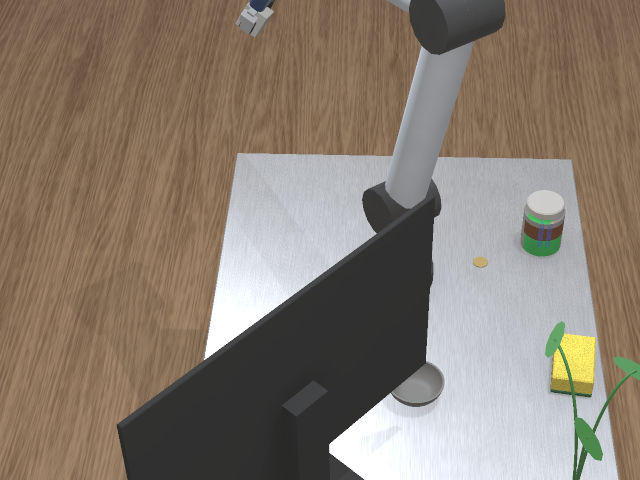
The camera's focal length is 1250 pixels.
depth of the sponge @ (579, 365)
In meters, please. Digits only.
1.88

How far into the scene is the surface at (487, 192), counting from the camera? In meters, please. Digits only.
2.23

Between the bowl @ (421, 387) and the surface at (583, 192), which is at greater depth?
surface at (583, 192)

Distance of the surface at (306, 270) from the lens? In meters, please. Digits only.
2.09

